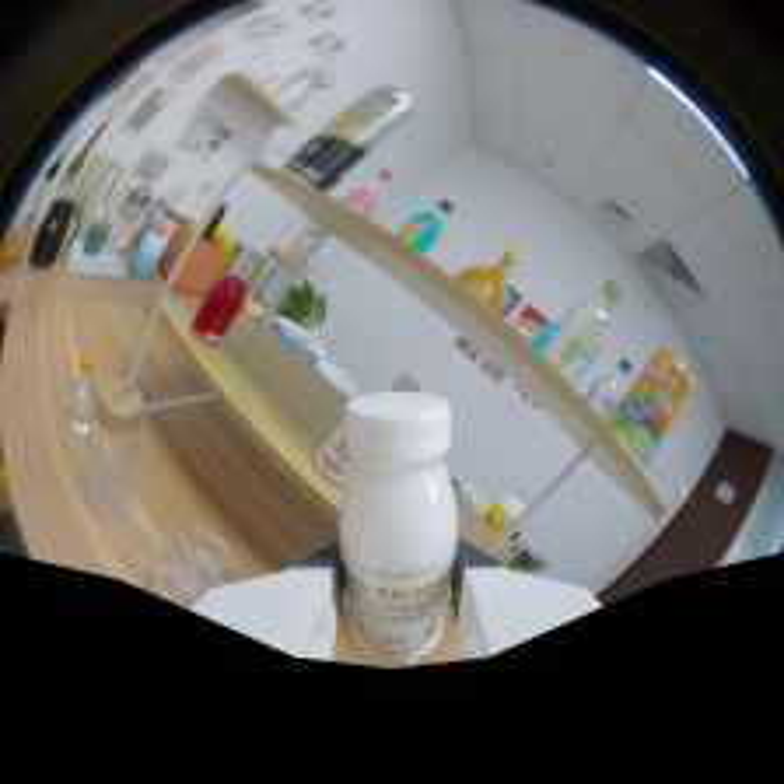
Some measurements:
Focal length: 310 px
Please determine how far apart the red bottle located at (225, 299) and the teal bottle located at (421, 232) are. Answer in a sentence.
I get 211 millimetres.

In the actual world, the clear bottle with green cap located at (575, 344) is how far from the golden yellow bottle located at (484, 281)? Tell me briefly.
approx 141 millimetres

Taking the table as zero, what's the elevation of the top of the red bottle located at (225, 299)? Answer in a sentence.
Its top is 228 millimetres up.

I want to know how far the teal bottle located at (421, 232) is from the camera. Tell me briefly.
Around 297 millimetres.

